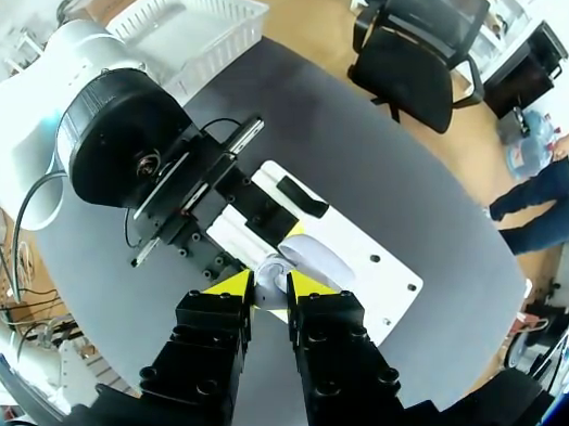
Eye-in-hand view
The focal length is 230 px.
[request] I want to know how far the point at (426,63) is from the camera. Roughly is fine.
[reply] About 73 centimetres
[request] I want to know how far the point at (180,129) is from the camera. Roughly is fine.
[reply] About 11 centimetres
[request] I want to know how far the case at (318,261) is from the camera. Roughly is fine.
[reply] About 11 centimetres
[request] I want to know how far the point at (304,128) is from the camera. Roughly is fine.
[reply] About 32 centimetres
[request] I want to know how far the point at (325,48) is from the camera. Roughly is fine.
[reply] About 119 centimetres
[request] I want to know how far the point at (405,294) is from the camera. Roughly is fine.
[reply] About 29 centimetres
